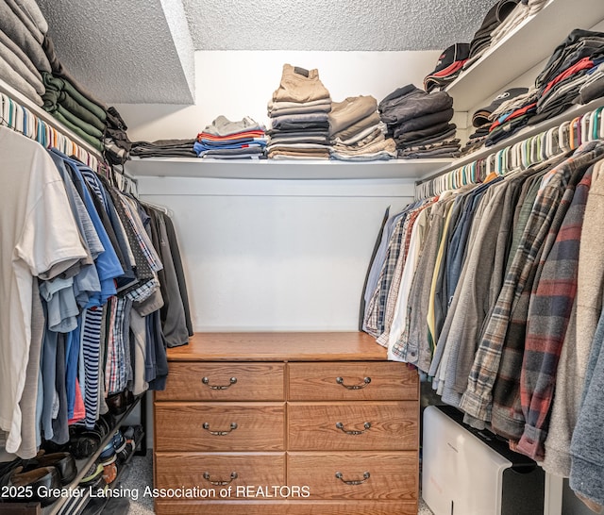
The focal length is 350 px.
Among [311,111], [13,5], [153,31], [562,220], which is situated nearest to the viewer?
[562,220]

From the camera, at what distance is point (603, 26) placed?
124 centimetres

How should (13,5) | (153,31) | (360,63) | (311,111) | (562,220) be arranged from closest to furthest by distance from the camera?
(562,220) < (13,5) < (153,31) < (311,111) < (360,63)

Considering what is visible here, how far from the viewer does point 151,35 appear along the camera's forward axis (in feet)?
4.71

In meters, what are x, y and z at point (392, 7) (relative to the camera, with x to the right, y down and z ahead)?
(0.43, -1.19, 1.67)

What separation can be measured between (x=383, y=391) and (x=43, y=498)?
1.21 metres

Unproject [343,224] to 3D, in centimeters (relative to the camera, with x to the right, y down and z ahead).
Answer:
(25, -20, 209)

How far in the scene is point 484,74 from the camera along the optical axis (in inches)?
63.0

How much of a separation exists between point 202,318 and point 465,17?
2101 millimetres

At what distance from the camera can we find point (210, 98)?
2.00 metres

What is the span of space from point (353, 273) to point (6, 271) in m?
1.62

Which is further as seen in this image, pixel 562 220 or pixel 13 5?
pixel 13 5

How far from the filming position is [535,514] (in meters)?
1.20

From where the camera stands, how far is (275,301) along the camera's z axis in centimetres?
208

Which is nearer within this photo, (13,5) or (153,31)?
(13,5)

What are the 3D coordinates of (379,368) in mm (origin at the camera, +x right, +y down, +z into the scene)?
(339, 483, 1539)

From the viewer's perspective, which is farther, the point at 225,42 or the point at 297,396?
the point at 225,42

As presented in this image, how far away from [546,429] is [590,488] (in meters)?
0.13

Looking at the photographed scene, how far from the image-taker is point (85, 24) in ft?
4.50

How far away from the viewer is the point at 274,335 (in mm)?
1959

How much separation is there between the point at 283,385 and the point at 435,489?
810 mm

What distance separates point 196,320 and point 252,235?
593 mm

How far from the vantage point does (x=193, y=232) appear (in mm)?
2047
